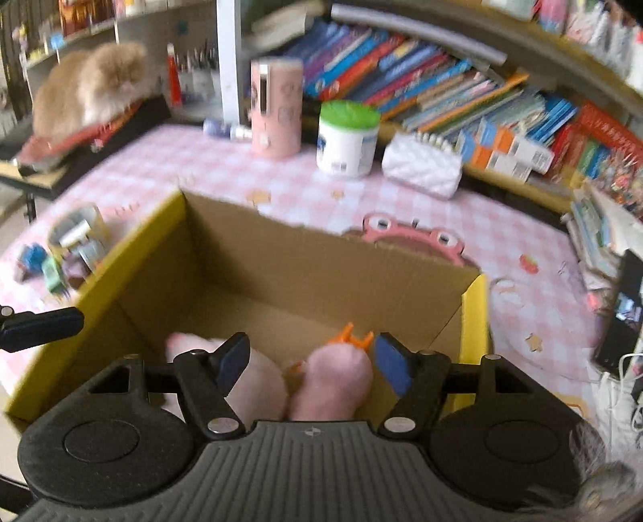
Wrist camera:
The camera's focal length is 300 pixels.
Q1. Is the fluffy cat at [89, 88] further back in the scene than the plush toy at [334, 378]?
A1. yep

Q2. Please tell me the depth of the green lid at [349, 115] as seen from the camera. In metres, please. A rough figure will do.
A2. Around 0.40 m.

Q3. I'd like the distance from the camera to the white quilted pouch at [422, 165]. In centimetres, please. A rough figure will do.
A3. 41 cm or so.

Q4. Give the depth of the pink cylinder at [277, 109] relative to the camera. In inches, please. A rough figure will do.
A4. The camera is 16 in from the pink cylinder at [277, 109].

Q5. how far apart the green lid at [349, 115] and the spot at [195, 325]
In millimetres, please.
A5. ~352 mm

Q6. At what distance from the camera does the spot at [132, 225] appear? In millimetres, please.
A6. Close to 363 mm.

